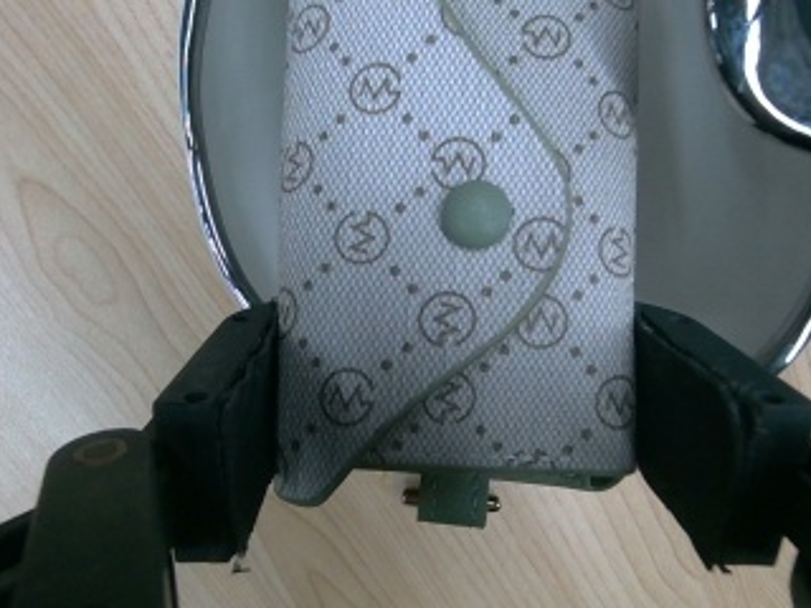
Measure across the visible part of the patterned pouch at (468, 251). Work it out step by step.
Physical size ≈ 5.5 cm
Edge pixels: (282, 250), (632, 253)
Size in the image = √((632 − 282)² + (253 − 250)²) = 350 px
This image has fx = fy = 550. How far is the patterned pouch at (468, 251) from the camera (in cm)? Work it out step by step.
Distance = focal length × physical size / size in the image = 550 × 5.5 / 350 = 8.6 cm
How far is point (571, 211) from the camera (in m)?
0.085
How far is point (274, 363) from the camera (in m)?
0.087
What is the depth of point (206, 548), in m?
0.072
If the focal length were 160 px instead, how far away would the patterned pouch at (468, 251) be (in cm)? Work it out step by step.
Distance = focal length × physical size / size in the image = 160 × 5.5 / 350 = 2.5 cm
